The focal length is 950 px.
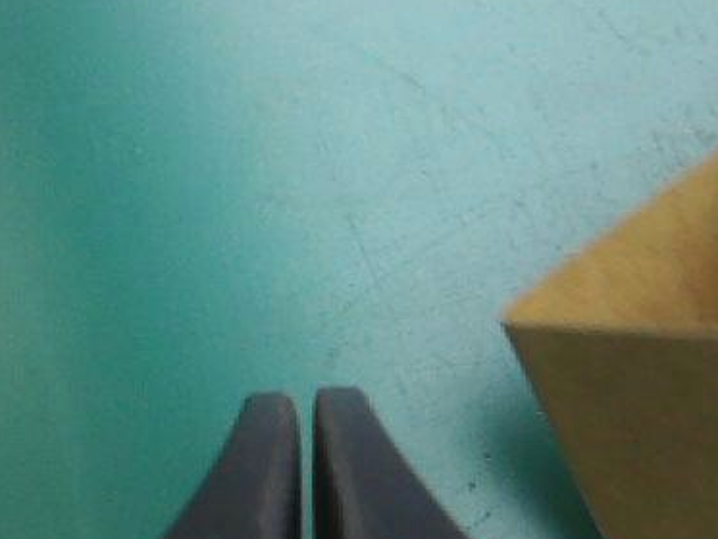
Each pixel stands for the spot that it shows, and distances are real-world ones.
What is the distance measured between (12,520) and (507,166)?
269 mm

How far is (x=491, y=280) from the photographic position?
43.1cm

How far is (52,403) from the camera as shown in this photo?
419mm

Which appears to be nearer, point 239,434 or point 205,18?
point 239,434

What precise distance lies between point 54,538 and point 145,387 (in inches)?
2.81

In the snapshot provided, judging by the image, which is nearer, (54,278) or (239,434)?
(239,434)

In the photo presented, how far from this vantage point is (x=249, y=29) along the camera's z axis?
47.3 centimetres

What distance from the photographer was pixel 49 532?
0.405 meters

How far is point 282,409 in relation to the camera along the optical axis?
0.111 metres

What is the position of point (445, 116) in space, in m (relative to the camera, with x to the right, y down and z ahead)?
(0.041, -0.073, 0.455)

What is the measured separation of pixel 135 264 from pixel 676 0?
29.0cm

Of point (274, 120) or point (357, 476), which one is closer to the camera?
point (357, 476)

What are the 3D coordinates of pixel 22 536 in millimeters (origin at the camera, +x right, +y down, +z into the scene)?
(-143, 113, 404)

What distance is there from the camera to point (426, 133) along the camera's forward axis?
453 millimetres

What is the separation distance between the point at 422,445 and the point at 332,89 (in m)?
0.174

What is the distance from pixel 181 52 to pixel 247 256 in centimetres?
11.5

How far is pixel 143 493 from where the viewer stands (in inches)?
16.08

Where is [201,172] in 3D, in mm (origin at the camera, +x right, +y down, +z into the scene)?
(-76, -47, 450)

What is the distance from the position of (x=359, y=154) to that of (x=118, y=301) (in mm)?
132

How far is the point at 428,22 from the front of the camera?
0.471 meters

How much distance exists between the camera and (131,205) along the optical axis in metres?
0.446
